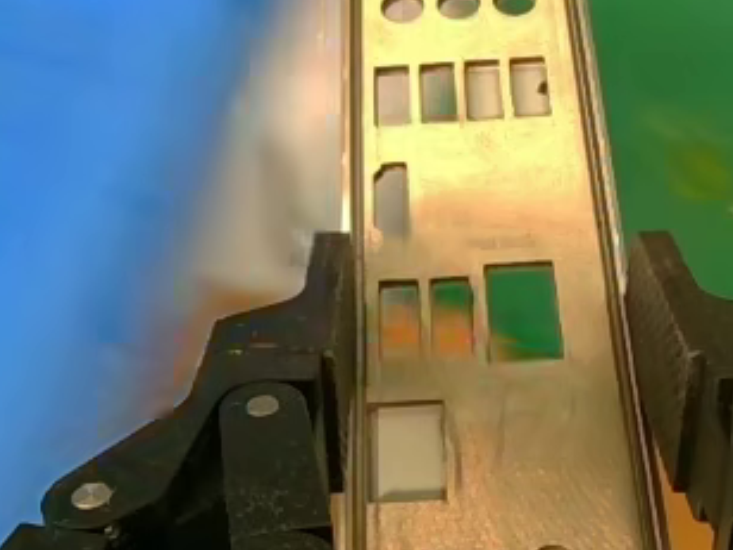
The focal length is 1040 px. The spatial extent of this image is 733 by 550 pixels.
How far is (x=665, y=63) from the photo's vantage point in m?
0.672

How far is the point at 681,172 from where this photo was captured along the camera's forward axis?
61.1cm

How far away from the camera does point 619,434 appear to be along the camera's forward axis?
149 millimetres

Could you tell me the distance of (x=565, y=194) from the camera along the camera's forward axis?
170 mm

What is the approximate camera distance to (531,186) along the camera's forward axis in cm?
17.2

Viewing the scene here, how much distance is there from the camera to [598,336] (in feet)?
0.514

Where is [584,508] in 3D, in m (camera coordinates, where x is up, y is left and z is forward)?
(-0.032, -0.031, 0.144)

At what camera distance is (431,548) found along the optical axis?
14.4cm

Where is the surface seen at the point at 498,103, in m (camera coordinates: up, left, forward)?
(0.031, -0.024, 0.184)

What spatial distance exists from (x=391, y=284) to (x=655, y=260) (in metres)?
0.042

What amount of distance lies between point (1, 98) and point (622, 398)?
0.199 meters

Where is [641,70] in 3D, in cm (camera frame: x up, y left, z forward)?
(13.6, -18.3, 67.2)

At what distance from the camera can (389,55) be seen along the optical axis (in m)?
0.190

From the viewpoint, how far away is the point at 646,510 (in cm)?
14.2
